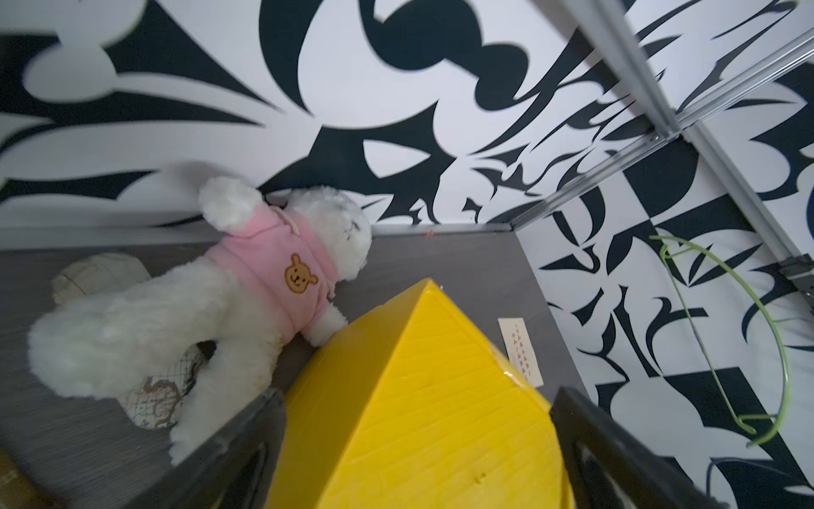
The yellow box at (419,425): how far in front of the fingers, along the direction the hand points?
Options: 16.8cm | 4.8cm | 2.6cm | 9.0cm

4.8cm

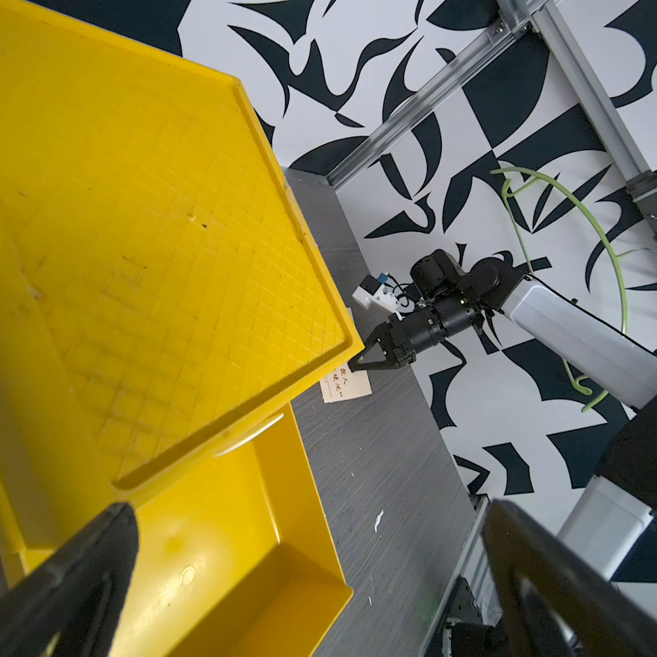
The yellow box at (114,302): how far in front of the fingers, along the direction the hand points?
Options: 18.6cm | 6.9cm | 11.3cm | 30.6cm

6.9cm

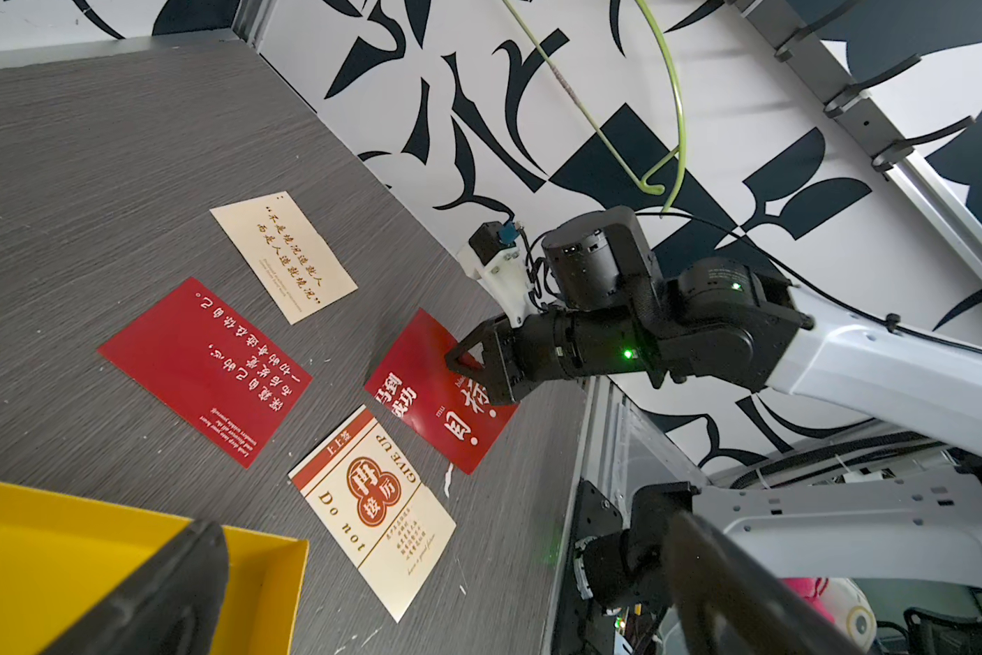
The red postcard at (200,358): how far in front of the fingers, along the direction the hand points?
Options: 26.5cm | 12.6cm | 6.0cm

26.5cm

